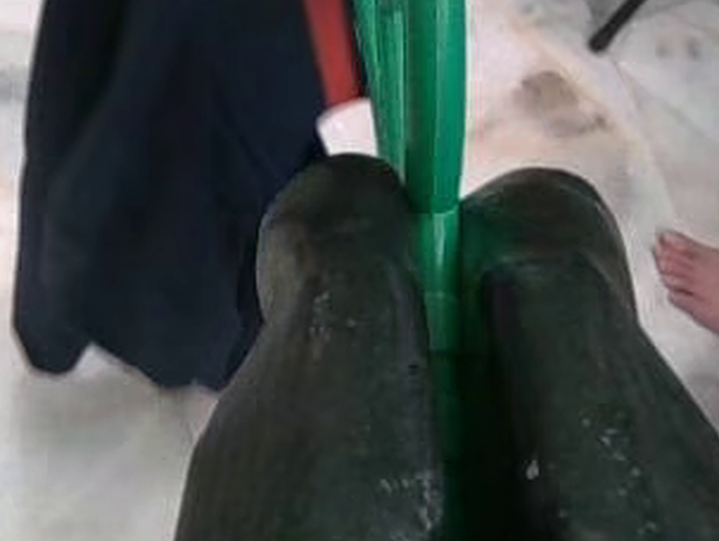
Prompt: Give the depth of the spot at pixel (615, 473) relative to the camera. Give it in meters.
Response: approx. 0.060 m

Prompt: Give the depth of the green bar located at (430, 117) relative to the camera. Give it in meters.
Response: approx. 0.083 m

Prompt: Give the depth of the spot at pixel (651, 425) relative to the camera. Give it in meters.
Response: approx. 0.063 m

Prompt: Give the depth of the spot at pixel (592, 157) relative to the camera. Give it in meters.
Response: approx. 1.071 m

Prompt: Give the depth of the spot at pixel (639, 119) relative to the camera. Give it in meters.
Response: approx. 1.121 m

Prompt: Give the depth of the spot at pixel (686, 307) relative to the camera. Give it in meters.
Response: approx. 1.024 m

